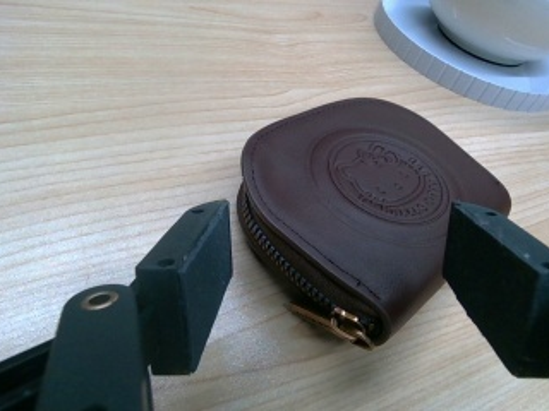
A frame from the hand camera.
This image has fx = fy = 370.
1. For this image, determine the depth of pixel <223, 194>. A rough figure will do.
The distance between the lens and pixel <223, 194> is 0.16 m.
2. the depth at the brown zip pouch at <369, 201>? A rough figure will do.
From where the picture was taken, the brown zip pouch at <369, 201> is about 0.13 m away.
3. As seen in the photo, which lies farther from the camera: pixel <175, 137> or pixel <182, 36>?
Looking at pixel <175, 137> and pixel <182, 36>, the one further back is pixel <182, 36>.
